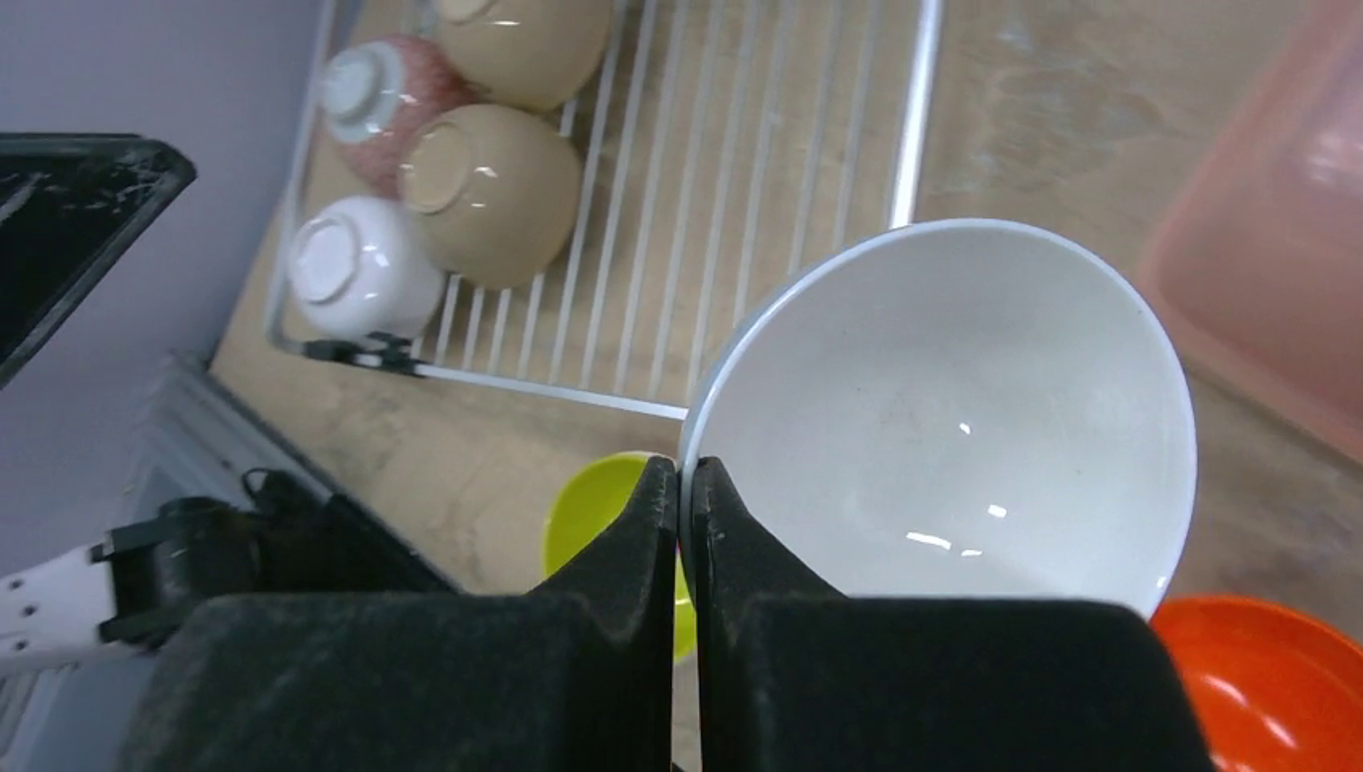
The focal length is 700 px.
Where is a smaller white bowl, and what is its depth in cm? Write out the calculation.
Position in the image: (367, 282)
Opposite edges: (323, 211), (397, 335)
Size in the image = √((397 − 323)² + (335 − 211)²) = 144 px
Physical size ≈ 9.4 cm
Depth = focal length × physical size ÷ size in the image = 700 × 9.4 ÷ 144 = 45.7 cm
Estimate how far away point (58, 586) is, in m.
0.396
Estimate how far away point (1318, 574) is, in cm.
30.4
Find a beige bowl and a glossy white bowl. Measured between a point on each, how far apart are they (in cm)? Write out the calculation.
Beige bowl: at (489, 180), depth ≈ 39.3 cm
Glossy white bowl: at (939, 414), depth ≈ 17.3 cm
Difference in the image plane ≈ 21.7 cm
Depth difference = 39.3 − 17.3 = 22.0 cm
Distance = √(difference in the image plane² + depth difference²) = √(21.7² + 22.0²) = 30.9 cm
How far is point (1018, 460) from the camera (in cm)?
17.2
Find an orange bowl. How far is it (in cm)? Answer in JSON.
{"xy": [1270, 666], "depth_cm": 28.4}
